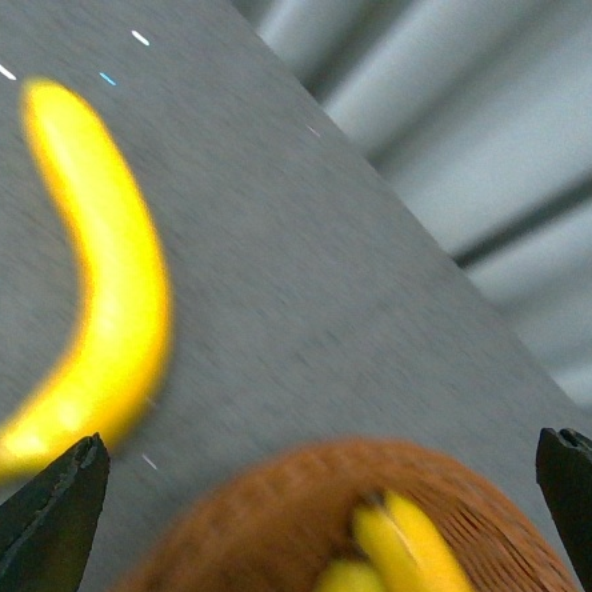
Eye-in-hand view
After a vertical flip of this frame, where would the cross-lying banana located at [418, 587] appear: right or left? right
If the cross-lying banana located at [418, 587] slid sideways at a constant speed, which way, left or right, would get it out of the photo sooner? right
